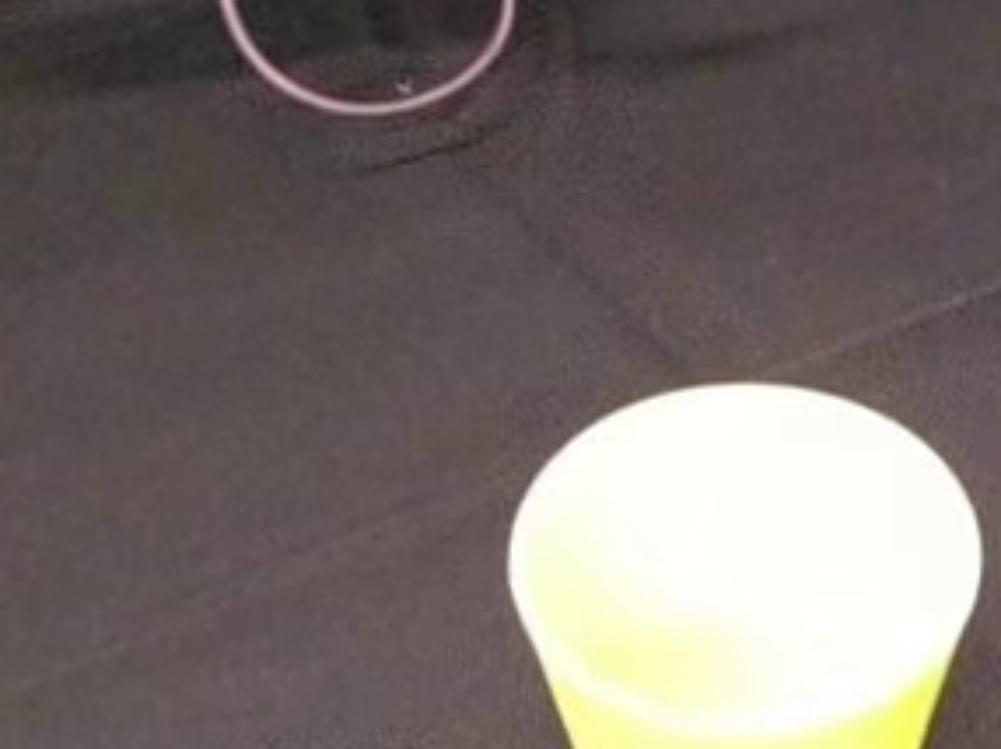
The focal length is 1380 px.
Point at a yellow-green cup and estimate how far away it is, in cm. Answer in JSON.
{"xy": [747, 561], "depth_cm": 22.1}
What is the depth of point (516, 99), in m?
0.437
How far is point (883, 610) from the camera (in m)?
0.203
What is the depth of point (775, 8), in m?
0.477
